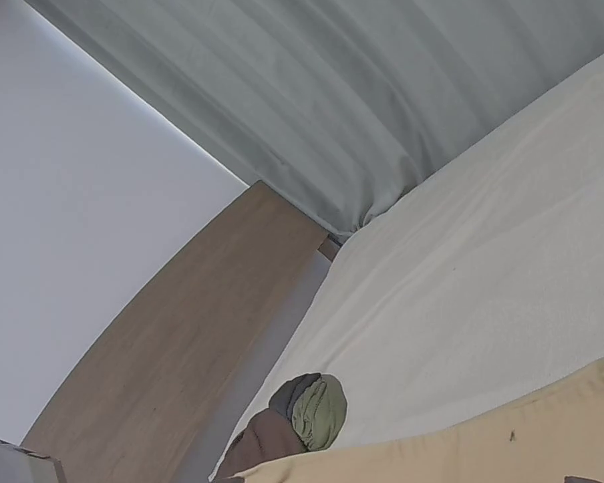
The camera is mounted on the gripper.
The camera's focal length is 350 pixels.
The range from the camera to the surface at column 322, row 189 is 1.47 metres.
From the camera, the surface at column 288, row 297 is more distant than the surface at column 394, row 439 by 0.98 metres.
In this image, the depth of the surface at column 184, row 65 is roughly 1.40 metres.
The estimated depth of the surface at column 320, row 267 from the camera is 1.49 metres.
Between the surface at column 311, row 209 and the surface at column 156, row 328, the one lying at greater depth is the surface at column 311, row 209.
